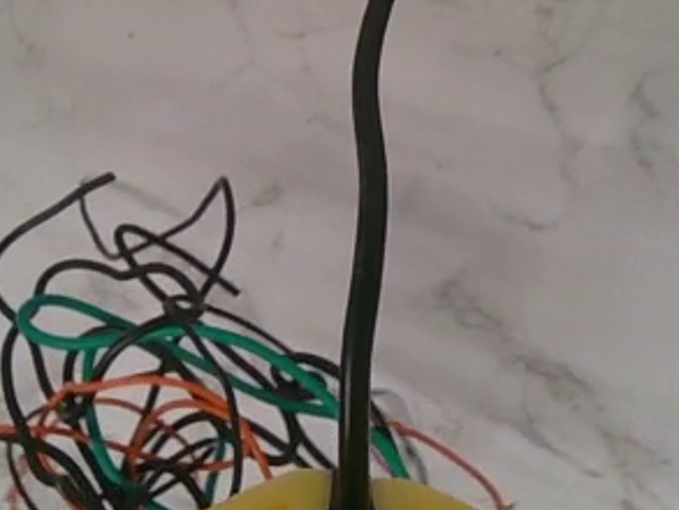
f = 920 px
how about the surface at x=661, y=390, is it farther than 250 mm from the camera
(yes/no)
yes
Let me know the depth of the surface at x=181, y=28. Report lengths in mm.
Its depth is about 403 mm.
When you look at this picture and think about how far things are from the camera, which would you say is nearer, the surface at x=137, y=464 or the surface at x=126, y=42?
The nearer one is the surface at x=137, y=464.
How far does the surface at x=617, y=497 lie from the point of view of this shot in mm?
Close to 313 mm.
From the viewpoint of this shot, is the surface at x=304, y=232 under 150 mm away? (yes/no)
no
